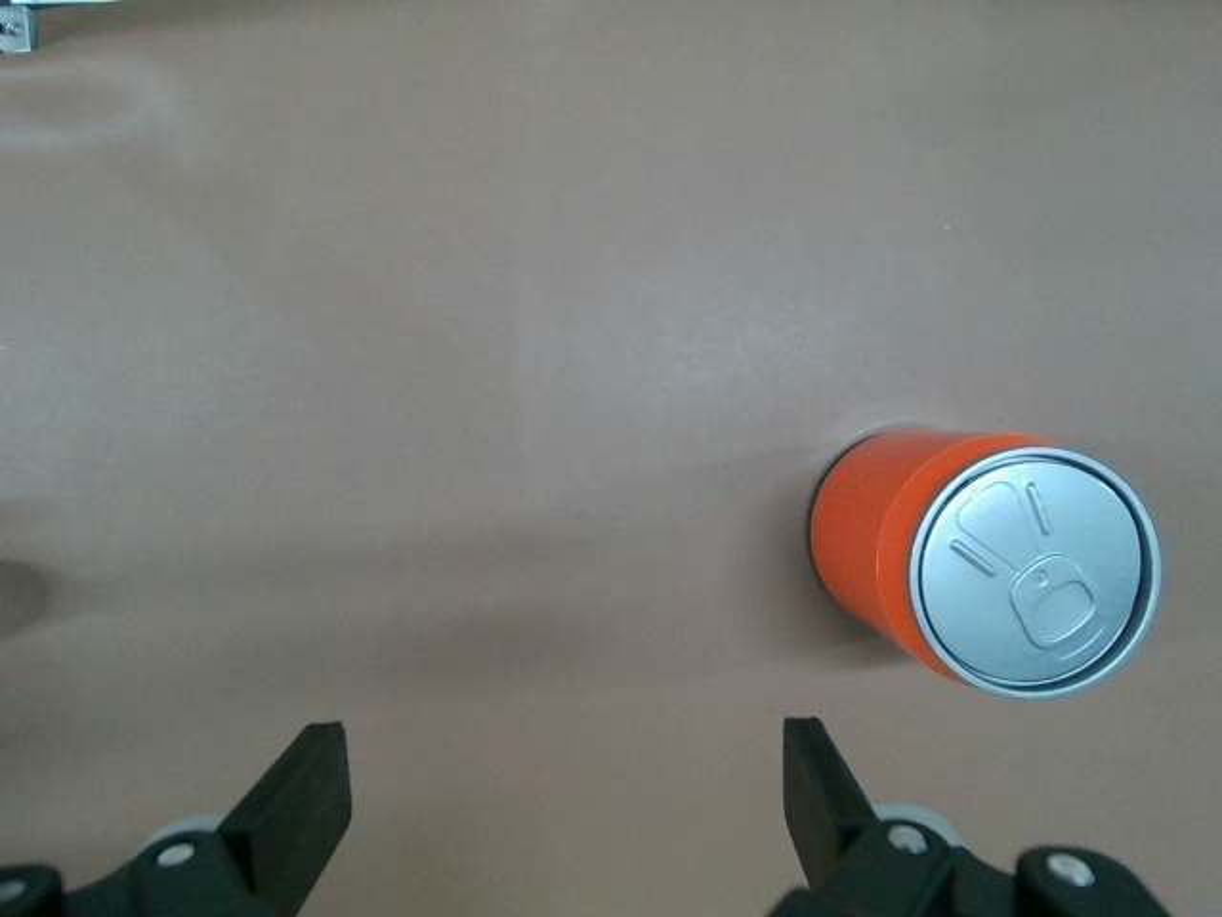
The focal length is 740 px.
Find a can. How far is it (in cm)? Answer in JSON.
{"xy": [999, 553], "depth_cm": 47.5}
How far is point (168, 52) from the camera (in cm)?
64.5
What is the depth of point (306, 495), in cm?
67.1
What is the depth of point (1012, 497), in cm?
47.3
